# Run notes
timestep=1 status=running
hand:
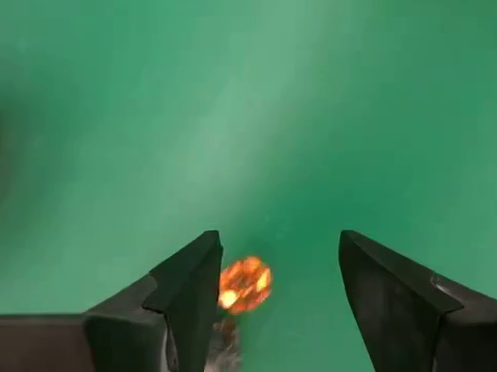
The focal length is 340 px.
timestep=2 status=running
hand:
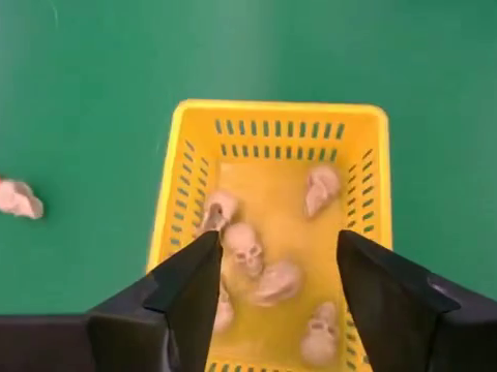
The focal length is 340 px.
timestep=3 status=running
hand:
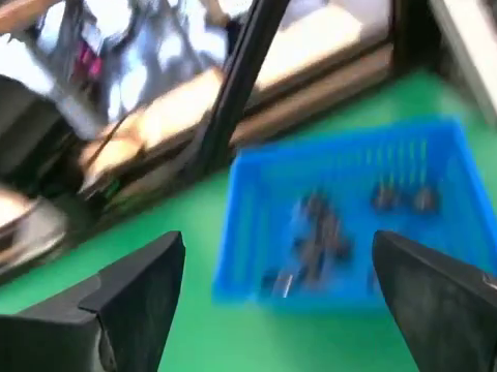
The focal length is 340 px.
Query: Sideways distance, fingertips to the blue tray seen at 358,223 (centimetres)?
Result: right by 6.4 cm
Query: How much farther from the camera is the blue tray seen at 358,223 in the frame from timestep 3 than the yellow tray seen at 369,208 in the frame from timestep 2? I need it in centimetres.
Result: 5.5 cm
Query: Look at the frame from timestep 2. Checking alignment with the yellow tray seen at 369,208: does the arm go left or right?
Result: right
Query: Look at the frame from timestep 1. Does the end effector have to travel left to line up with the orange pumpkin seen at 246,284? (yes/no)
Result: yes
